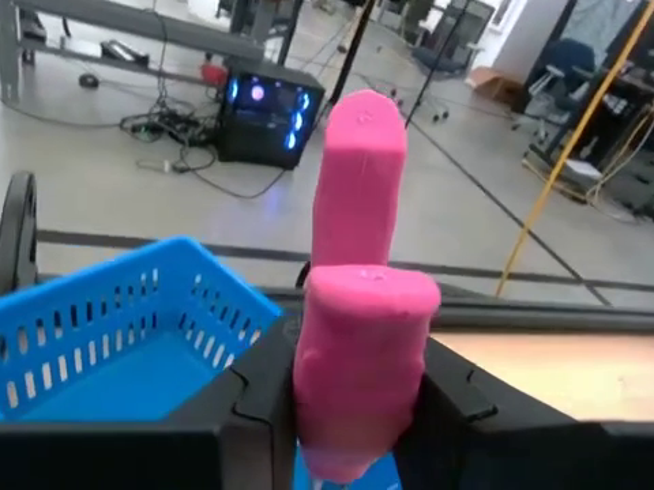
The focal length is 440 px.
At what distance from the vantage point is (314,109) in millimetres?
2343

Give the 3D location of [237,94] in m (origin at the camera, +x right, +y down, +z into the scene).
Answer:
(-0.444, -0.745, 2.159)

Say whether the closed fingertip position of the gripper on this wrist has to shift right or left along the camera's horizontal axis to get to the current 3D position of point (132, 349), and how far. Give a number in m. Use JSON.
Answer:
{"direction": "left", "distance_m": 0.101}

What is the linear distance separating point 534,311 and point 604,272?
114.55 inches

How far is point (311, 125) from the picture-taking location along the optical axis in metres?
2.392

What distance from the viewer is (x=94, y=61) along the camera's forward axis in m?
2.198

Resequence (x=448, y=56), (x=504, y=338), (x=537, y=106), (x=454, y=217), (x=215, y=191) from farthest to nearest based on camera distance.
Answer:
1. (x=537, y=106)
2. (x=448, y=56)
3. (x=454, y=217)
4. (x=215, y=191)
5. (x=504, y=338)

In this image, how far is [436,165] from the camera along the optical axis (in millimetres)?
3405

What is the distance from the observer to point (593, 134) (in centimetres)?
438.0

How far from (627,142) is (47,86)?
4.439 metres

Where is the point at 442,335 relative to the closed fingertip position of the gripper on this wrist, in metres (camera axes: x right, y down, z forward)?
(0.080, 0.045, 0.212)

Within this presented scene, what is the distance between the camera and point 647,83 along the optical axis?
147.48 inches

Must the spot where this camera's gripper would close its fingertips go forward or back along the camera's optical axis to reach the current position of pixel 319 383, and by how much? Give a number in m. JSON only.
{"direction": "back", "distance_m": 0.034}

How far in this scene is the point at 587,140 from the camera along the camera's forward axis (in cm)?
442.6

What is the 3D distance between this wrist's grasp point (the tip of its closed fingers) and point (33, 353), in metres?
0.142

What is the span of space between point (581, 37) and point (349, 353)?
6369 mm

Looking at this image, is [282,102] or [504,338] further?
[282,102]

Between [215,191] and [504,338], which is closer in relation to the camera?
[504,338]

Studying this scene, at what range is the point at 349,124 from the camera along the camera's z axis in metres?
0.087

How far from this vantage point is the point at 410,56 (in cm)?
500.4

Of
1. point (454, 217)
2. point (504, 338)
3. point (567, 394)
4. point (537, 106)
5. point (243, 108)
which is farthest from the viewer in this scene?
point (537, 106)

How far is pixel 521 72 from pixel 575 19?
74.8 centimetres

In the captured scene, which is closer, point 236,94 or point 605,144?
point 236,94

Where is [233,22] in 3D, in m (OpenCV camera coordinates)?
(-0.548, -1.301, 2.541)

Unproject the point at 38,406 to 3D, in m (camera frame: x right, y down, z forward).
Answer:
(-0.126, 0.071, 0.181)

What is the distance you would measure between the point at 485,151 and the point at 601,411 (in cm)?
418.2

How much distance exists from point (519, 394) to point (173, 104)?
8.855ft
